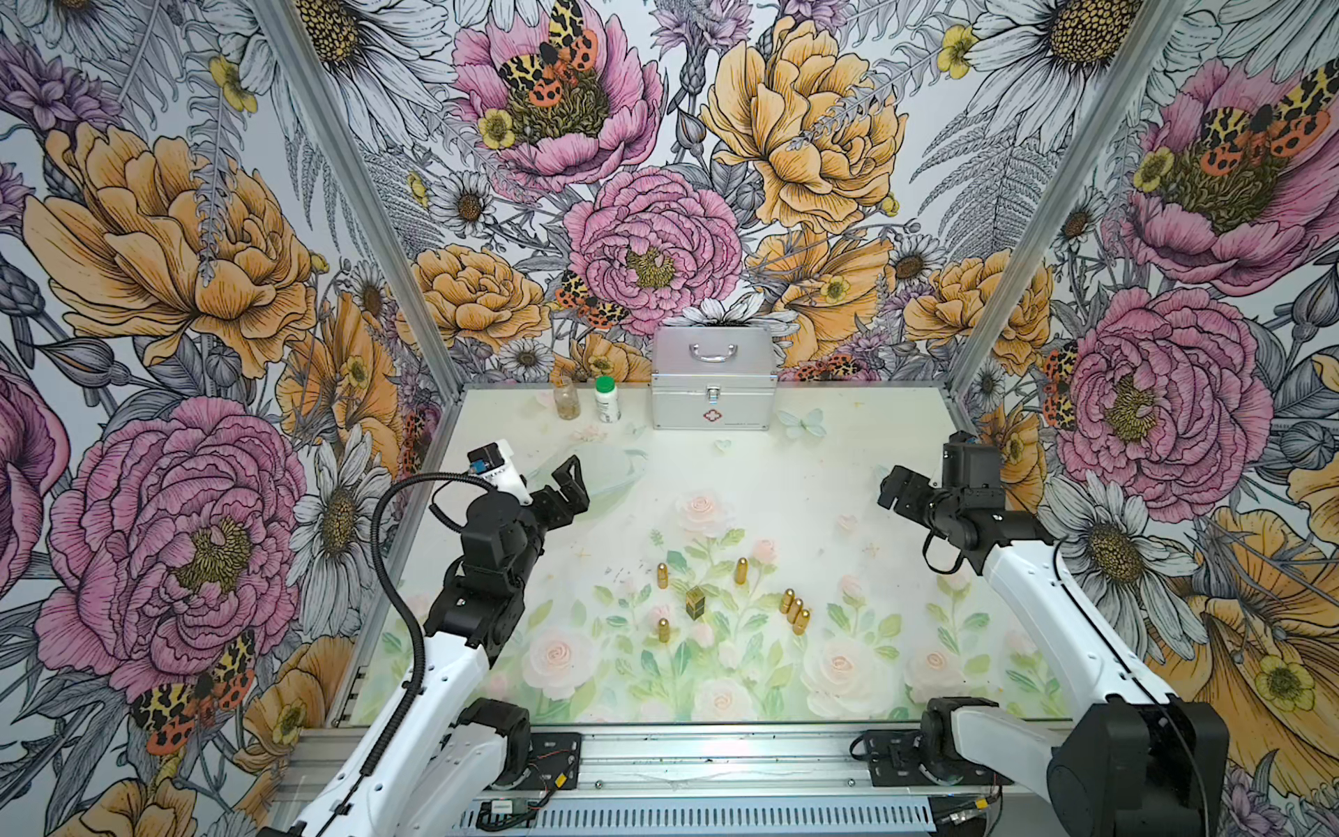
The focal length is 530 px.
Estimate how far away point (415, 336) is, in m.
1.118
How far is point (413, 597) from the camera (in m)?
0.917
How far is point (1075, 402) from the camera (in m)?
0.905
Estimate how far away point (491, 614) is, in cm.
55.6
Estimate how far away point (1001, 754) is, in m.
0.565
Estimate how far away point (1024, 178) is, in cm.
91.9
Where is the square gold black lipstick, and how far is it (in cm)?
(694, 599), 84.0 cm
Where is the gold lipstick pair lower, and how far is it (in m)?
(798, 619), 0.847 m
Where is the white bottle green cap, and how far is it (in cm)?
(606, 395), 111.8 cm
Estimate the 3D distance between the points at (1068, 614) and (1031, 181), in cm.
78.4
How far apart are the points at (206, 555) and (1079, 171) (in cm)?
137.0
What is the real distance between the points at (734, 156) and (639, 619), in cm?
79.2
